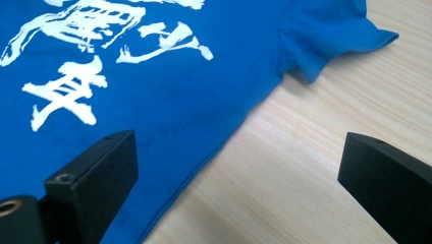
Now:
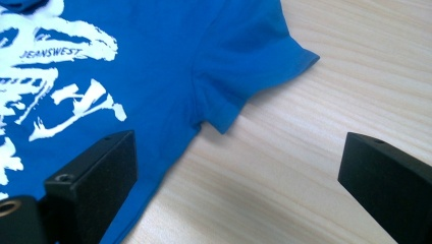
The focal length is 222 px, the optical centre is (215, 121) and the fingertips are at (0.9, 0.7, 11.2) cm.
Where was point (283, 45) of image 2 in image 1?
[359, 23]
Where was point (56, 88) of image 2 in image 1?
[143, 24]
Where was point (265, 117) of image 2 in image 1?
[344, 81]
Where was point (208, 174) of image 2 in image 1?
[290, 120]
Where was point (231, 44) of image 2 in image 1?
[315, 13]
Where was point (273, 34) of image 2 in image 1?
[352, 12]
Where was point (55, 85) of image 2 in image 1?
[142, 21]
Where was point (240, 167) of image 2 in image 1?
[321, 119]
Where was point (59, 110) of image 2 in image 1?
[145, 42]
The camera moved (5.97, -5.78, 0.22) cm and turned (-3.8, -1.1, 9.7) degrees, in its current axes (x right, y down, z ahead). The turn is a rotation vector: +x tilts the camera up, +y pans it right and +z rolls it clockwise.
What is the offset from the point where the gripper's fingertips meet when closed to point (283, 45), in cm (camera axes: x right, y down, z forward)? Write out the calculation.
Same point in image 1: (359, 23)
Lens distortion: small
Without the rotation = (359, 23) rotated by (3.8, 1.1, -9.7) degrees = (350, -21)
Parallax in x = 350 - 283 = 67 px
Pixels from centre = 350 - 215 = 135 px
Depth = (focal length * move right - pixels from centre * move ahead) / parallax = (222 * 5.97 - 135 * 0.22) / 67 = (1325.34 - 29.7) / 67 = 1295.64 / 67 = 19.3 cm
Right of the camera ≈ 5.9 cm
Down from the camera ≈ -6.8 cm
From the fingertips = (right, down, depth) - fingertips = (5.9, -6.8, 19.3) - (0.9, 0.7, 11.2) = (5.0, -7.5, 8.1) cm
Between the fingers? no
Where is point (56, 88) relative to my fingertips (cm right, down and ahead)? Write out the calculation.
Same point in image 1: (143, 24)
Lens distortion: small
Without the rotation = (143, 24) rotated by (3.8, 1.1, -9.7) degrees = (129, 20)
Parallax in x = 129 - 56 = 73 px
Pixels from centre = 129 - 215 = -86 px
Depth = (focal length * move right - pixels from centre * move ahead) / parallax = (222 * 5.97 - (-86) * 0.22) / 73 = (1325.34 - (-18.92)) / 73 = 1344.26 / 73 = 18.4 cm
Right of the camera ≈ -13.3 cm
Down from the camera ≈ -2.8 cm
From the fingertips = (right, down, depth) - fingertips = (-13.3, -2.8, 18.4) - (0.9, 0.7, 11.2) = (-14.2, -3.5, 7.2) cm
Between the fingers? no
